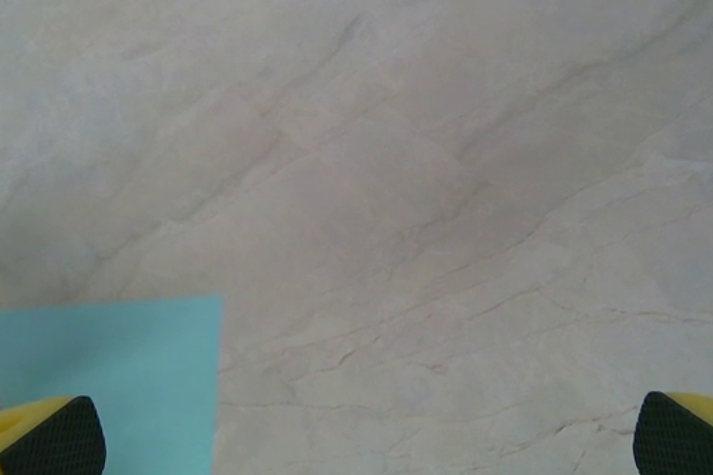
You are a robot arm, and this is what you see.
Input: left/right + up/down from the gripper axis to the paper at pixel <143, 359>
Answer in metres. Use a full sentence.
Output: It's 0.14 m left and 0.16 m down in the gripper's frame.
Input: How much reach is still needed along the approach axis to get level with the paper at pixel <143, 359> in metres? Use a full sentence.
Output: Depth-wise, along the approach, the paper at pixel <143, 359> lies in front of the fingers by 0.20 m.
